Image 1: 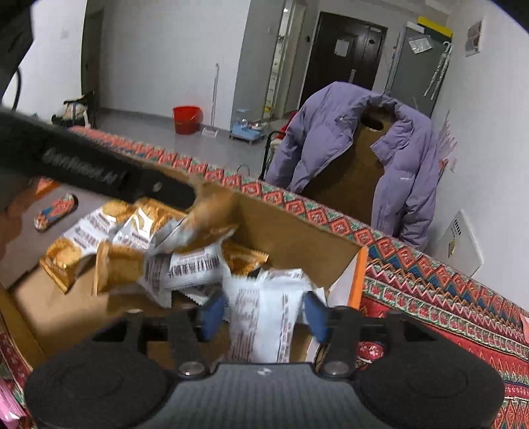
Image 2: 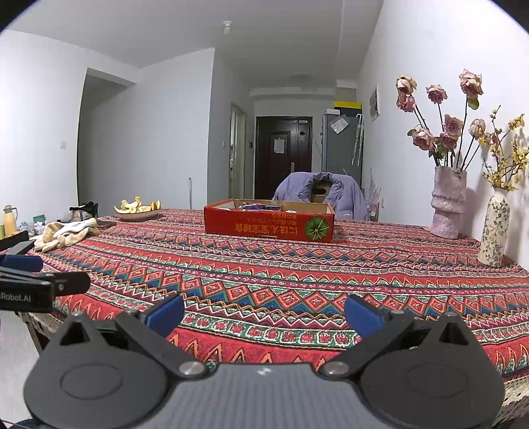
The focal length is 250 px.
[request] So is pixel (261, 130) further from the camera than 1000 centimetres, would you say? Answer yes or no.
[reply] no
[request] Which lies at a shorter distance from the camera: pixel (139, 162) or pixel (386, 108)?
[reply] pixel (386, 108)
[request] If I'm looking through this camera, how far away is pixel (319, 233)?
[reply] roughly 57.1 centimetres
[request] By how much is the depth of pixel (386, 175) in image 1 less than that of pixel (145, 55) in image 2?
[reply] 170.8 centimetres
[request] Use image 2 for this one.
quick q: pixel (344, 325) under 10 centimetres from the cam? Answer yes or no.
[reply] no
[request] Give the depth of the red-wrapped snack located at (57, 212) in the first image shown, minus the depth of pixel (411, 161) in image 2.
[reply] -108.0 centimetres
